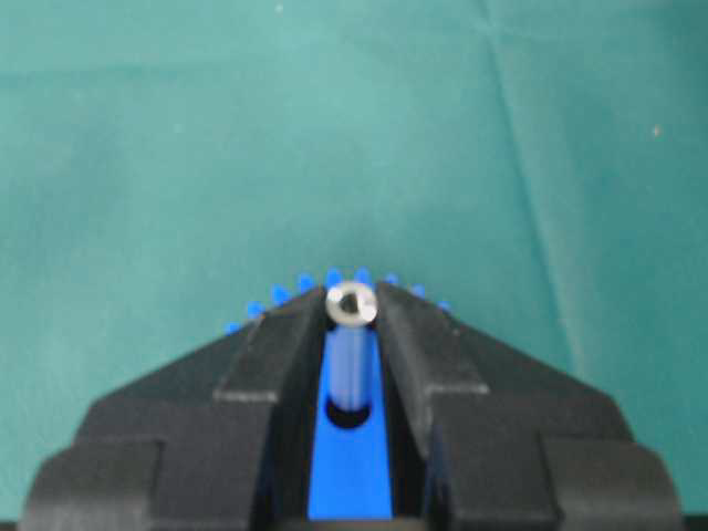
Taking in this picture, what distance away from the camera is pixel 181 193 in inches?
9.36

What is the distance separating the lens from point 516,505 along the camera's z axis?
0.07 meters

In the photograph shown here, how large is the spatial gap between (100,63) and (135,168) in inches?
1.69

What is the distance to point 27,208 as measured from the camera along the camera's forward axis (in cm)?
23.7

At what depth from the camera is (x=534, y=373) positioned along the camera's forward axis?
9.7 centimetres

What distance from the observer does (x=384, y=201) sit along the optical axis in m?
0.24

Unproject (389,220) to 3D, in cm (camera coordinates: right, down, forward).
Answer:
(1.3, -1.8, 23.5)

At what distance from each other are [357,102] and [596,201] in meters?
0.09

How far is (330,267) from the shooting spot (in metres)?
0.23

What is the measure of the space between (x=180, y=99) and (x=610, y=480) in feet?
0.68

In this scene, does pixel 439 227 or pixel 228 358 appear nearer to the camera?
pixel 228 358

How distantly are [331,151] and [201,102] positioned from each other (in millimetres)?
48

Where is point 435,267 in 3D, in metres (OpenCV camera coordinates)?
(0.028, -0.003, 0.231)

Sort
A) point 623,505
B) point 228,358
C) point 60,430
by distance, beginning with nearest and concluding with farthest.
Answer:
point 623,505, point 228,358, point 60,430

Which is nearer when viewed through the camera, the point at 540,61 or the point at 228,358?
the point at 228,358

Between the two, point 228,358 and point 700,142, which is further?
point 700,142

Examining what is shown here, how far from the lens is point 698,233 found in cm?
23.6

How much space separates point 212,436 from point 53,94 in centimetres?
20.5

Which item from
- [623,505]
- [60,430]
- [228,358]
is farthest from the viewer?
[60,430]

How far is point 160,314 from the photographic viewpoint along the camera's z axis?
0.744ft

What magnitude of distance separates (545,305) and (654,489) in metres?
0.16

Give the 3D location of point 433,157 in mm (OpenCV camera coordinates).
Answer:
(28, -40, 242)

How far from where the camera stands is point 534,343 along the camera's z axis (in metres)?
0.23
